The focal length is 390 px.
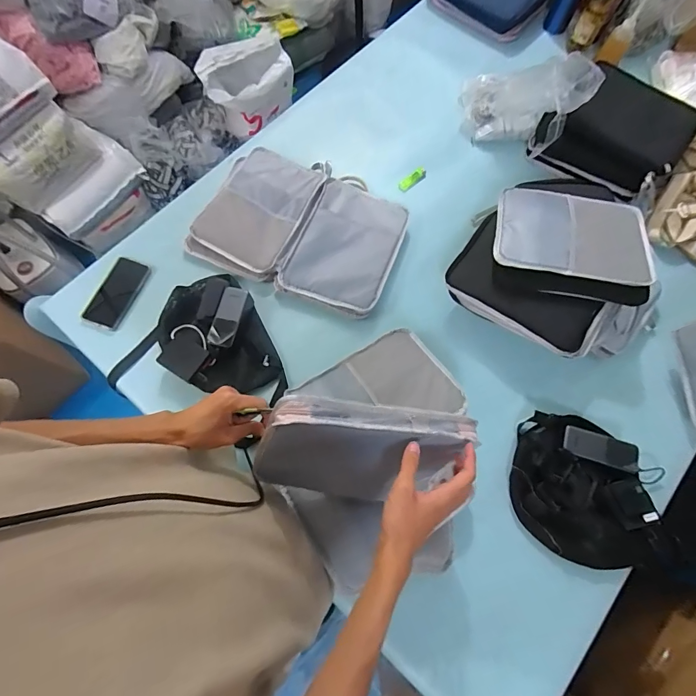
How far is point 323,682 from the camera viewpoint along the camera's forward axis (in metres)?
0.383

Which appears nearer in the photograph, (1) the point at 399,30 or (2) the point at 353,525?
(2) the point at 353,525

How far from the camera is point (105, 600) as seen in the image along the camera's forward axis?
9.77 inches

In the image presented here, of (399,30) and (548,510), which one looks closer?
(548,510)

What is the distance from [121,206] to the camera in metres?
1.538

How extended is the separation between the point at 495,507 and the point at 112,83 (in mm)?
1815

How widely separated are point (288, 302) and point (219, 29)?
1553 millimetres

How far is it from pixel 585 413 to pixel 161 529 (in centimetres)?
79.7

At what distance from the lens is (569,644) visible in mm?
661

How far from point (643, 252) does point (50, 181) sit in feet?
5.446

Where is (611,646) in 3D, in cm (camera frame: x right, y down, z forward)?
(67.8, 76.9, 99.8)

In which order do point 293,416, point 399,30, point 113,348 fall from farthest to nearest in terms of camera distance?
1. point 399,30
2. point 113,348
3. point 293,416

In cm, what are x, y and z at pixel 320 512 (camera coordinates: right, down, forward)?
(-4.8, 28.5, 67.4)

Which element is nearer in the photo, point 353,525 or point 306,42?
point 353,525

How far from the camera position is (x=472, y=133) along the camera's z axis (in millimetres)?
999

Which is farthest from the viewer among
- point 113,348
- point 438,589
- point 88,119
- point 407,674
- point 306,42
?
point 306,42

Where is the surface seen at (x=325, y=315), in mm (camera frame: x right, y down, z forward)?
(-48, -70, 835)

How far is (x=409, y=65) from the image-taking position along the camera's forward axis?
108.8 cm

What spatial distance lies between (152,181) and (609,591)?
1.850m

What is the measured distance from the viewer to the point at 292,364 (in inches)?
34.24

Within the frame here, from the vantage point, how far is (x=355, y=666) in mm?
382

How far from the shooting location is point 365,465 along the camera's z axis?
0.568 metres

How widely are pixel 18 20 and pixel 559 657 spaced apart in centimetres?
216.2
